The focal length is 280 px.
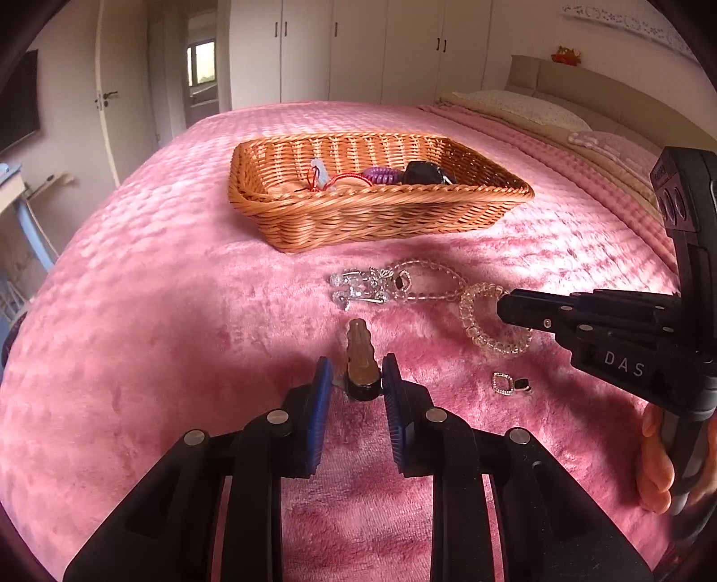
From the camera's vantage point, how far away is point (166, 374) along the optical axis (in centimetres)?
12.8

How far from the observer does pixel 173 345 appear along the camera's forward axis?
0.465 feet

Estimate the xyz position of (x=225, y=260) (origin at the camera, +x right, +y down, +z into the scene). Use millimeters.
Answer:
(-106, -29, 202)

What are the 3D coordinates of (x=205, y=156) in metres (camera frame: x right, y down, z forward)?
(-0.293, -0.266, 0.419)

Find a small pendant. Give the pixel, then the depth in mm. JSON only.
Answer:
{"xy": [511, 384], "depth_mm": 140}

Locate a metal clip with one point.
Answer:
[360,354]

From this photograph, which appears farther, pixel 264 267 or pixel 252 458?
pixel 264 267

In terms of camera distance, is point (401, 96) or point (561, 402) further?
point (401, 96)

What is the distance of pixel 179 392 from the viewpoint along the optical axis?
0.399ft

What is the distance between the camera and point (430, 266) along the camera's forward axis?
0.216m

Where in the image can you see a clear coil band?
(471,324)

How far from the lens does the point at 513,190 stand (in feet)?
0.718

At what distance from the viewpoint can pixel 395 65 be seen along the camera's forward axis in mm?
1555

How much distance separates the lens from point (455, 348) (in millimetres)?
158

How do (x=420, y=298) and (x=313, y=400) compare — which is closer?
(x=313, y=400)

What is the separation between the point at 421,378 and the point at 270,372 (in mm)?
81

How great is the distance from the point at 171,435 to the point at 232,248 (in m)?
0.157

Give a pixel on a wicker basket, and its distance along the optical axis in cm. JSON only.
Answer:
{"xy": [359, 220], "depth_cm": 20.0}

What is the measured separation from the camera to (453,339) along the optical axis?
0.164m

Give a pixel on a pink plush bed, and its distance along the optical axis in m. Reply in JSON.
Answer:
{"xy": [170, 314], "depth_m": 0.159}

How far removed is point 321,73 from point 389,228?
201.6 cm

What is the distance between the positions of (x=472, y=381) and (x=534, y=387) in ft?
0.148
